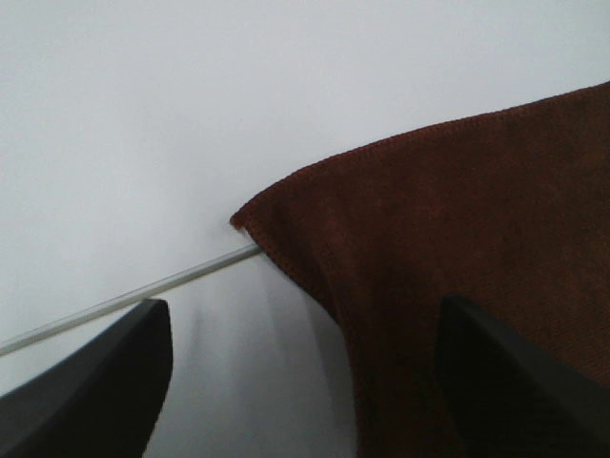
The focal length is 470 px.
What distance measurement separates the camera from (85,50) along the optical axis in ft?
0.751

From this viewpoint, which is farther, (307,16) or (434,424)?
(307,16)

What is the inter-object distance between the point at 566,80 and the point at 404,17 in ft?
0.265

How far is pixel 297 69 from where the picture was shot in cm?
22.1

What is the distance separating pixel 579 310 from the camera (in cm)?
16.2

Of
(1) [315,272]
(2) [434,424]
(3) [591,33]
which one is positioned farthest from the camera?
(3) [591,33]

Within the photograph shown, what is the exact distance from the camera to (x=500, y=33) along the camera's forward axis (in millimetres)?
228

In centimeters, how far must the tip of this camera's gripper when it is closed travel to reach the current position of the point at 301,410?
4.5

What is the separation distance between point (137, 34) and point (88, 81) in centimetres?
3.6

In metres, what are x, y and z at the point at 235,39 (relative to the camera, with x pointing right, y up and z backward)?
(-0.033, 0.082, -0.231)

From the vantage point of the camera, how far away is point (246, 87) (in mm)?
216

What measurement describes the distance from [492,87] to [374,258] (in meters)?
0.101

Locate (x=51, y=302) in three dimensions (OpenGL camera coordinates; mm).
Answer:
(-89, -33, -168)

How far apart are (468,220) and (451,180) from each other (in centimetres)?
1.8

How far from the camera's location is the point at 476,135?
199mm

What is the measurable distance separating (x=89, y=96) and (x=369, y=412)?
177mm

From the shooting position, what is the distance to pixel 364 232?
0.176 meters

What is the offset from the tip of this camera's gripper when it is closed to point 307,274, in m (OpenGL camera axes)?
(0.002, 0.008, -0.048)

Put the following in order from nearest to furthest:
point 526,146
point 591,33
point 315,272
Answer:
1. point 315,272
2. point 526,146
3. point 591,33

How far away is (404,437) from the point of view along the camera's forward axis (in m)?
0.145

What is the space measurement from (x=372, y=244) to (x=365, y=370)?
45mm

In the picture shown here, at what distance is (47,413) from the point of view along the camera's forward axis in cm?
7.0

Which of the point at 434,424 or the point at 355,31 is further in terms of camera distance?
the point at 355,31

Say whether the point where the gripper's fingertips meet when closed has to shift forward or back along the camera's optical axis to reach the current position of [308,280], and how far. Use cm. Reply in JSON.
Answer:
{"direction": "forward", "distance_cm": 4.7}

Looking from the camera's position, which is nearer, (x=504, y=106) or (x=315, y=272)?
(x=315, y=272)

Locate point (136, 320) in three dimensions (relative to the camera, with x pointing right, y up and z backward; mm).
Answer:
(-36, -24, -102)

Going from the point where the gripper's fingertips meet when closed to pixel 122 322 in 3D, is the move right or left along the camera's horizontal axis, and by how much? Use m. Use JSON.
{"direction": "left", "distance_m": 0.038}
